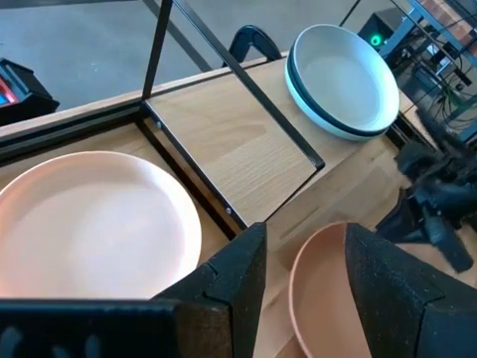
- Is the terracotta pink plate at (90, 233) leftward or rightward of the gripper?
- left
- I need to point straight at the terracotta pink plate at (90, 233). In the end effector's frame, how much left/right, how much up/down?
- left by 20.2 centimeters, down by 10.2 centimeters
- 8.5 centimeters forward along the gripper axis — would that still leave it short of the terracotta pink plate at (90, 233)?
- yep
